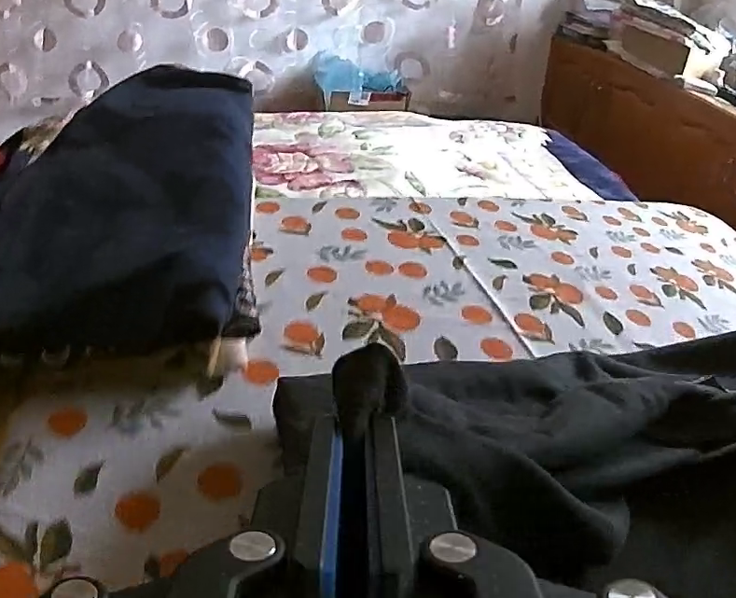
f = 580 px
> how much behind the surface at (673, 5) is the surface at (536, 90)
0.48 m
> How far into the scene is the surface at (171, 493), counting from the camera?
0.23 m
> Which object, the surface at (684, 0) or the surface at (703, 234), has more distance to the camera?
the surface at (684, 0)
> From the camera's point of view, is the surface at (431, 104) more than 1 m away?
yes
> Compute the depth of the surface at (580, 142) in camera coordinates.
2.19 m
